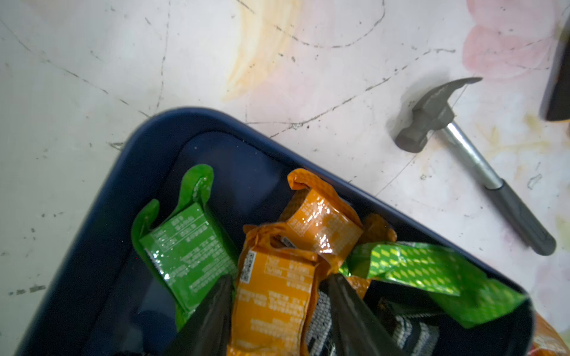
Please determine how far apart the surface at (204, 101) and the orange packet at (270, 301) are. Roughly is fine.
10 centimeters
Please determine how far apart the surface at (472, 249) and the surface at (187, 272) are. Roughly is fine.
21 centimeters
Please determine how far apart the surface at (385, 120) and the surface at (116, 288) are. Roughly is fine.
19 centimeters
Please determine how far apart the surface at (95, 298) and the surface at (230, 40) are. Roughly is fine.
14 centimeters
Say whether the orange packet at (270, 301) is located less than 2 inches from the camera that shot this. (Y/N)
N
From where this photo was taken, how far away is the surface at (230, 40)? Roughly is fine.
12 centimeters
